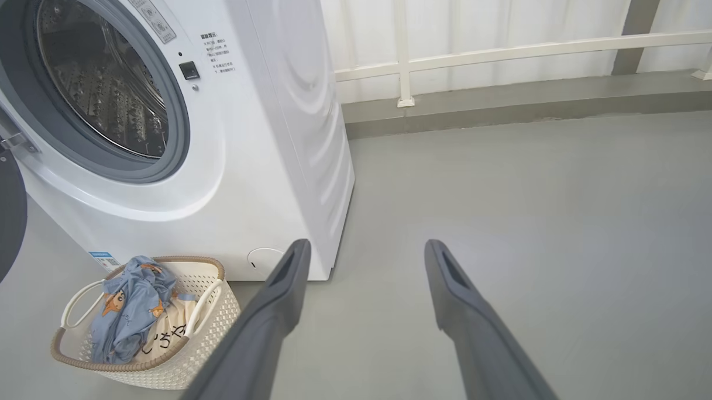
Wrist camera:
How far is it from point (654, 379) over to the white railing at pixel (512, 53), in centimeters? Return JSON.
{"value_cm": 101.5}
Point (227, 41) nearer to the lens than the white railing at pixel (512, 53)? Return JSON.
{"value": true}
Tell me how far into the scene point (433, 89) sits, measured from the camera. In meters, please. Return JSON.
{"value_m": 1.274}
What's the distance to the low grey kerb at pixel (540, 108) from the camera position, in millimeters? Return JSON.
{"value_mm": 1006}
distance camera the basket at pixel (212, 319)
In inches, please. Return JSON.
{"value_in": 19.1}
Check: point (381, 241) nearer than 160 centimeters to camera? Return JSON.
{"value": true}
